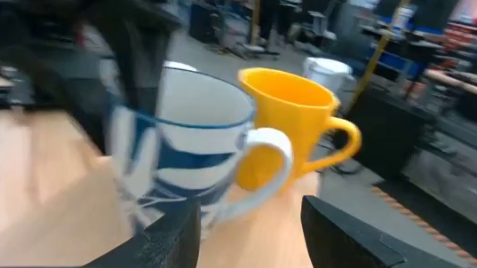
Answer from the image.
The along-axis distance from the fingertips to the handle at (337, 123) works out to 149 millimetres.
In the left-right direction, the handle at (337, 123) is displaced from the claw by 85 millimetres to the right.
